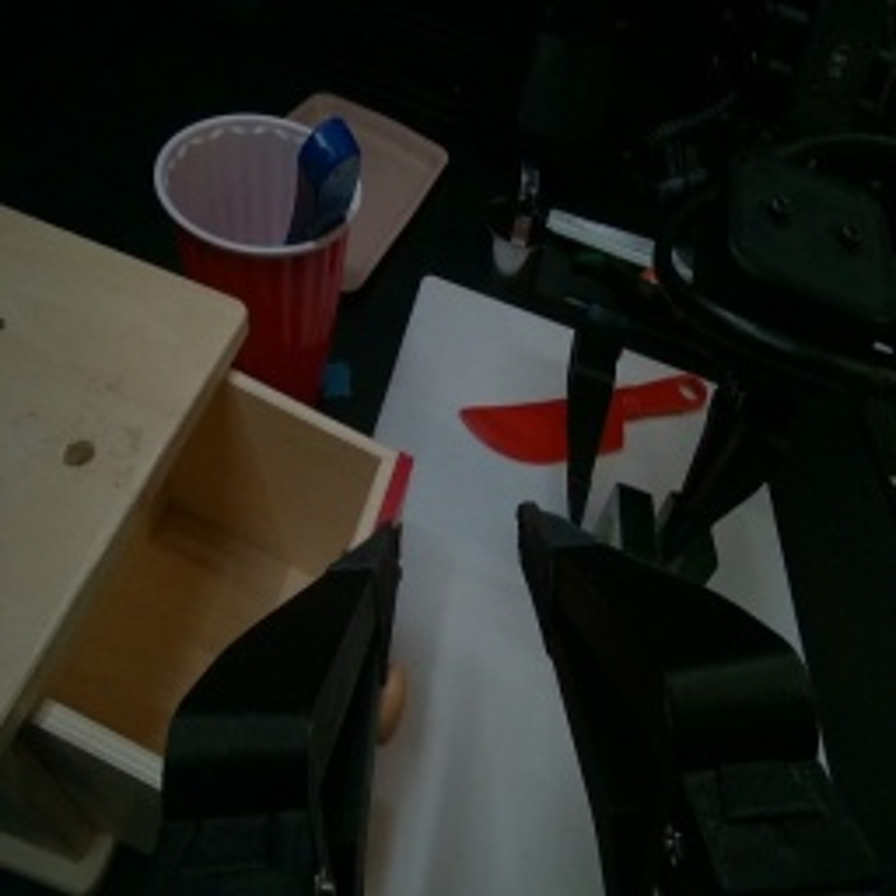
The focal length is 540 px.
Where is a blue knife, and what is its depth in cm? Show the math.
Location: (327, 166)
Opposite edges: (319, 236), (335, 118)
Size in pixels = sqrt((335 - 319)^2 + (236 - 118)^2) = 119 px
Actual size ≈ 4.8 cm
Distance from the camera = focal length * actual size / size in pixels = 540 * 4.8 / 119 = 21.8 cm
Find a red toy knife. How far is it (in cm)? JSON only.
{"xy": [540, 432], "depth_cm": 35.8}
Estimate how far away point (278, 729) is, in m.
0.070
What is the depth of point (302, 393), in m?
0.313
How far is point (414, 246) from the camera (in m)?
0.445
